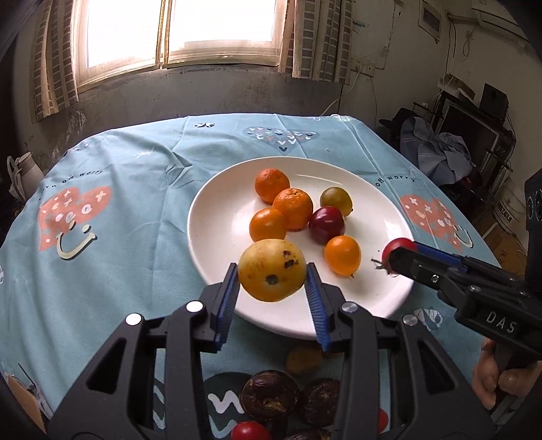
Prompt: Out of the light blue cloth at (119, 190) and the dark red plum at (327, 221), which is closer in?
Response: The dark red plum

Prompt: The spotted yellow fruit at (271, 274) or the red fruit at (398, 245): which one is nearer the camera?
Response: The spotted yellow fruit

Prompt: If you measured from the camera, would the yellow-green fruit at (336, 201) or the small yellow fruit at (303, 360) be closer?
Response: The small yellow fruit

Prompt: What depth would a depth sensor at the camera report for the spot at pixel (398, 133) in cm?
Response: 89.7 cm

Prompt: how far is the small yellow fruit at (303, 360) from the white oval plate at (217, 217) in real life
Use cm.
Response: 16.9 cm

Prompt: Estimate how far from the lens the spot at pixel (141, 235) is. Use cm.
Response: 20.3 cm

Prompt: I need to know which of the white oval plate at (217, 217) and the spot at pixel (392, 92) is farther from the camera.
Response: The spot at pixel (392, 92)

